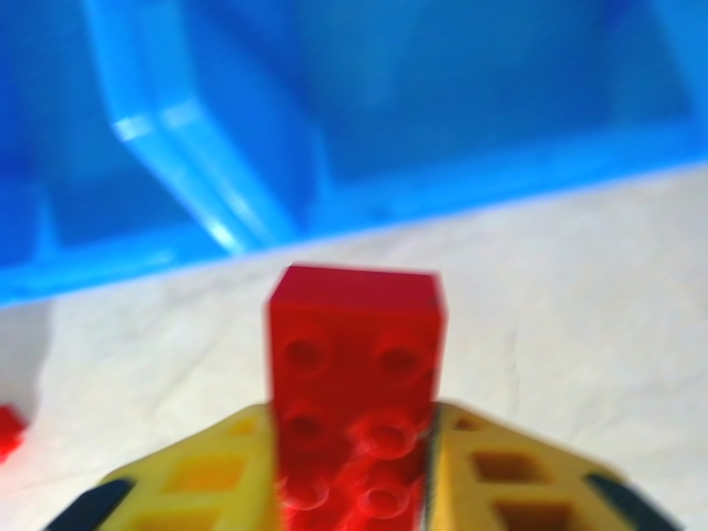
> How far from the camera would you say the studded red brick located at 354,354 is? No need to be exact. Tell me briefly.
Depth: 3 in.
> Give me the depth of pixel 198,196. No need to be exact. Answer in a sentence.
It's roughly 5 in from the lens.
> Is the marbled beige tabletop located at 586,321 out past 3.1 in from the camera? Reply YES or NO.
YES
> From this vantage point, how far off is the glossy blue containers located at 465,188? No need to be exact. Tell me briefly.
Estimated at 6 in.
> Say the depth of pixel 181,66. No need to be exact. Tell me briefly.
Around 4 in.
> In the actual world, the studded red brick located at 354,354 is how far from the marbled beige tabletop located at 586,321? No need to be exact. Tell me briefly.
Around 6 in.
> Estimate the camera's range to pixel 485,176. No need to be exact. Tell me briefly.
6 in, roughly.
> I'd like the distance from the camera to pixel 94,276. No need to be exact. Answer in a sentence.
It's about 7 in away.
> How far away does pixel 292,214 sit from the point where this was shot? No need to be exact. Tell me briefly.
Somewhere near 6 in.
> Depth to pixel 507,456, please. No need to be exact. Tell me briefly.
Maybe 3 in.
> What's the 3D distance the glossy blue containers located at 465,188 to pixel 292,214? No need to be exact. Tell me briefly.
Straight line: 2 in.
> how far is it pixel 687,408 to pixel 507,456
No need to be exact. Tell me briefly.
Around 7 in, point to point.
